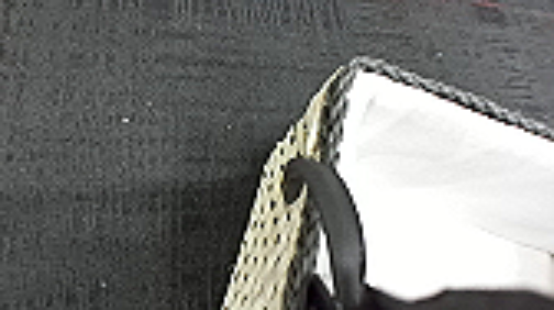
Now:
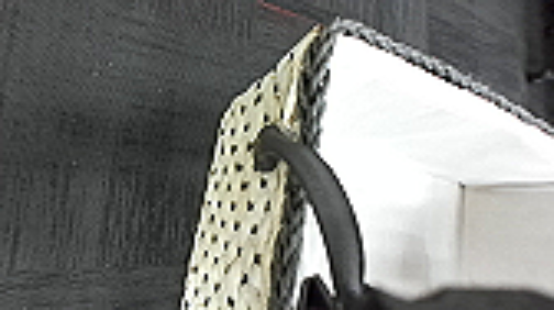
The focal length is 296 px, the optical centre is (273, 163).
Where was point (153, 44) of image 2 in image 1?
[208, 60]
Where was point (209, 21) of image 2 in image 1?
[280, 16]
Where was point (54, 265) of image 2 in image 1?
out of view
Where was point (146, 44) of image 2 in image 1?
[198, 63]
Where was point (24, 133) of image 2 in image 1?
[18, 244]
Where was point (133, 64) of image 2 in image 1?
[183, 95]
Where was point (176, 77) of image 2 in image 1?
[250, 102]
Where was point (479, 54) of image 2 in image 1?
out of view
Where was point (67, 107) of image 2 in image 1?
[87, 183]
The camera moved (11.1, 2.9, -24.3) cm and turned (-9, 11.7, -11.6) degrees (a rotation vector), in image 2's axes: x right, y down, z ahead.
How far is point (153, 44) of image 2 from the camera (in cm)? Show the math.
Same point in image 1: (208, 60)
Lens distortion: small
Without the rotation = (208, 60) rotated by (9, -11.7, 11.6) degrees = (164, -24)
Parallax in y = -24 − 44 = -68 px
Pixels from centre = -24 − 163 = -187 px
Depth = (focal length × move down − pixels from centre × move ahead) / parallax = (296 × 2.9 − (-187) × (-24.3)) / (-68) = (858.4 − 4544.1) / (-68) = -3685.7 / (-68) = 54.2 cm
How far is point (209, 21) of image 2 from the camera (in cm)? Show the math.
Same point in image 1: (280, 16)
Lens distortion: small
Without the rotation = (280, 16) rotated by (9, -11.7, 11.6) degrees = (255, -50)
Parallax in y = -50 − 21 = -71 px
Pixels from centre = -50 − 163 = -213 px
Depth = (focal length × move down − pixels from centre × move ahead) / parallax = (296 × 2.9 − (-213) × (-24.3)) / (-71) = (858.4 − 5175.9) / (-71) = -4317.5 / (-71) = 60.8 cm
